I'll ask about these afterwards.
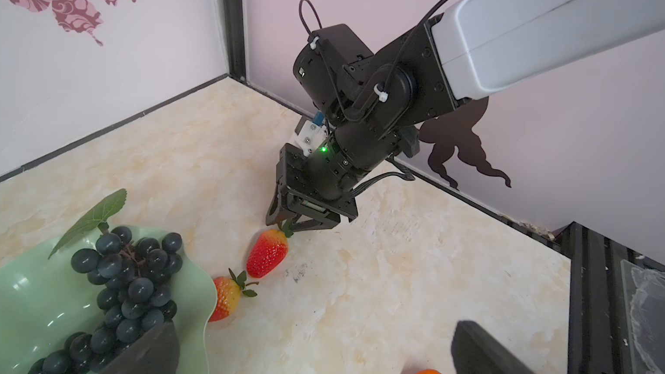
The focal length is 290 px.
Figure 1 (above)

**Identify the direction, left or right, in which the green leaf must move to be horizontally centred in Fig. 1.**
Right

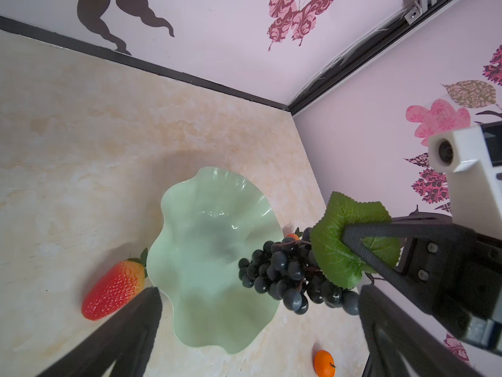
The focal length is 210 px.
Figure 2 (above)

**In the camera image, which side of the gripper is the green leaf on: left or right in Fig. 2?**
Right

